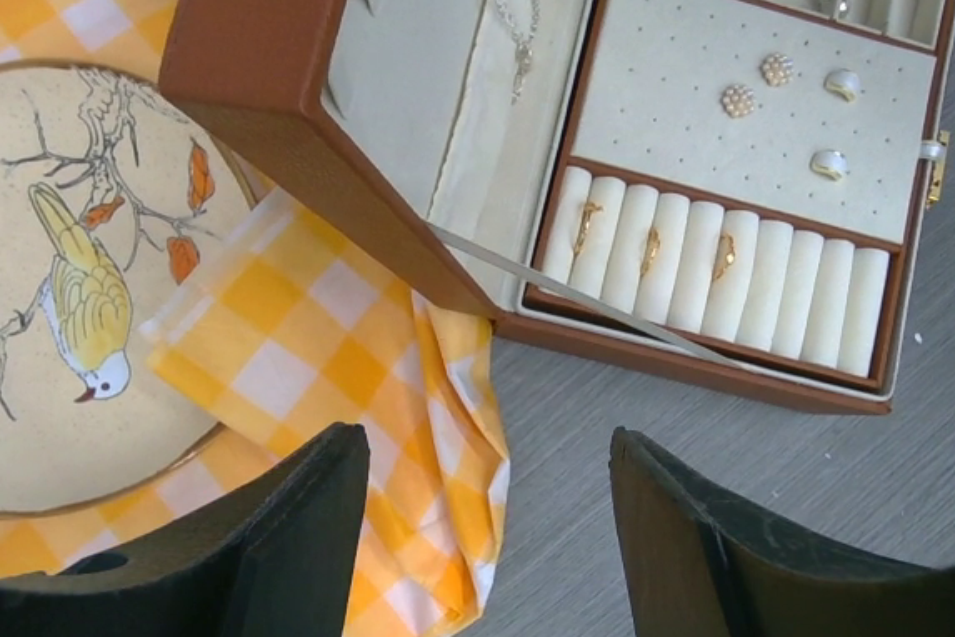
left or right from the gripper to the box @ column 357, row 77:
left
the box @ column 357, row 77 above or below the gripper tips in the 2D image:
above
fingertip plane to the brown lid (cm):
2.4
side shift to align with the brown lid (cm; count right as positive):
-3.5
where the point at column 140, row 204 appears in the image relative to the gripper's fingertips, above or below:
above
